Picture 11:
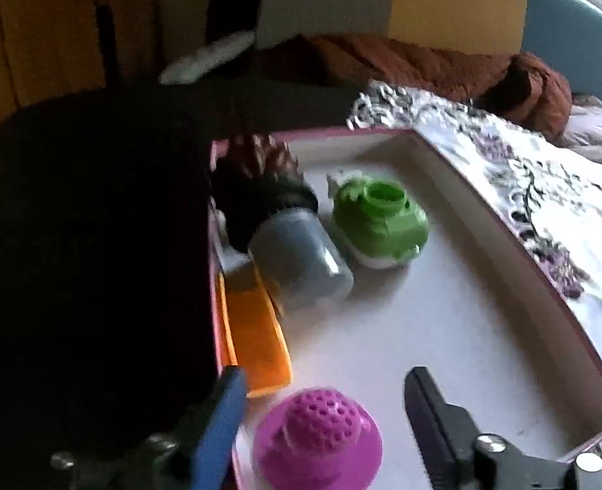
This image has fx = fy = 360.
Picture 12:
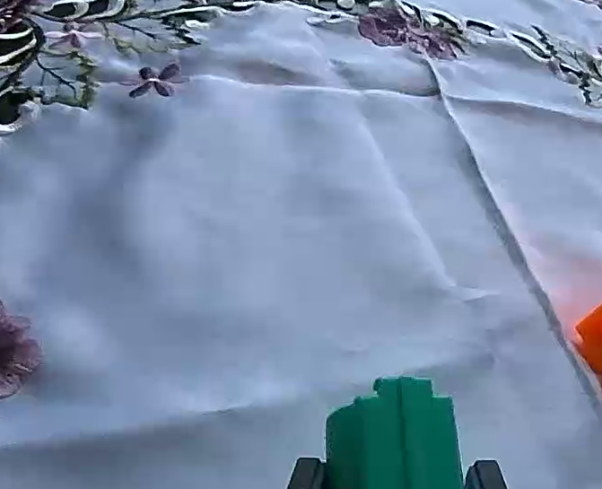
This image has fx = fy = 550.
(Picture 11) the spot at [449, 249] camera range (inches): 9.2
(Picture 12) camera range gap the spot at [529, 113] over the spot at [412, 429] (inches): 6.6
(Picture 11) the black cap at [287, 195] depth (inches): 7.7
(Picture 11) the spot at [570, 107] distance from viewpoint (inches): 23.4
